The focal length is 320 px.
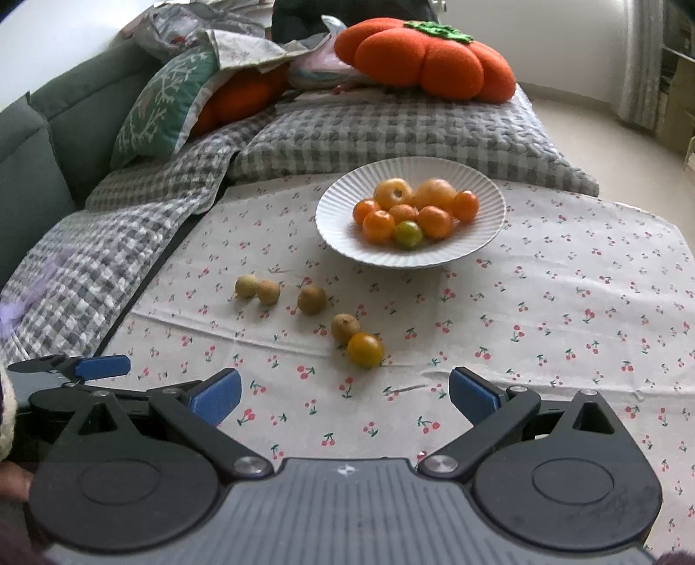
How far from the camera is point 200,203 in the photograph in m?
0.472

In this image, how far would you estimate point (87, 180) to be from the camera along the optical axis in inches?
25.52

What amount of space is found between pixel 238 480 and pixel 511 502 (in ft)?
0.168

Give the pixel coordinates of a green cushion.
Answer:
(165, 104)

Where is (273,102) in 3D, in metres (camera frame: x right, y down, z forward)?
(-0.177, -0.479, 0.687)

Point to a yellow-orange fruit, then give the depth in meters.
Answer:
[365, 350], 0.263 meters

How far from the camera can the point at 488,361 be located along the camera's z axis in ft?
0.839

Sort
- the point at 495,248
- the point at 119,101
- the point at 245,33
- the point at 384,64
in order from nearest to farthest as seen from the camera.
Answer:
the point at 495,248
the point at 384,64
the point at 119,101
the point at 245,33

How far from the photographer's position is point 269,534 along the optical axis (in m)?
0.039

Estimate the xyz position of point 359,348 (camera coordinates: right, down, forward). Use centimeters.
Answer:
(1.2, 4.4, 26.5)

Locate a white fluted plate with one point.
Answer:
(339,204)

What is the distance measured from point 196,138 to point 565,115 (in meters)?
2.055

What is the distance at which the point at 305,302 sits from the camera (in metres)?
0.317

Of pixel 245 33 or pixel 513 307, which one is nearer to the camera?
pixel 513 307

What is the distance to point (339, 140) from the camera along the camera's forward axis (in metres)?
0.471

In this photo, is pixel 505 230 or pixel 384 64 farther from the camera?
pixel 384 64

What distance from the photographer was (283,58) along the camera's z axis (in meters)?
0.561

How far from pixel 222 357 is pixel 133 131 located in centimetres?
59.9

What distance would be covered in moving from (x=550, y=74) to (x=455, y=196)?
225.3 cm

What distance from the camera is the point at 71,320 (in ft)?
1.066
